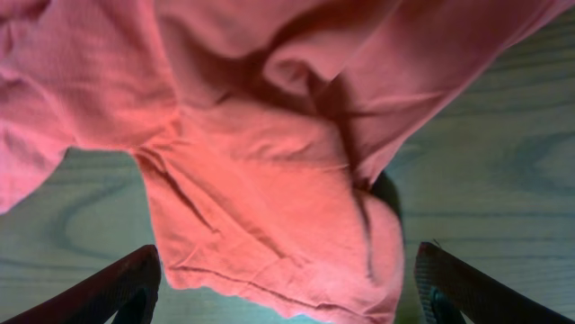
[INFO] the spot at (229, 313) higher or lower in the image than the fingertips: lower
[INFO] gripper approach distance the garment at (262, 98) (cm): 6.9
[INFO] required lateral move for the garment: left
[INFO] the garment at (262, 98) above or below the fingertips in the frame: above
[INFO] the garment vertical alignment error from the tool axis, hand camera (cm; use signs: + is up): 4.0
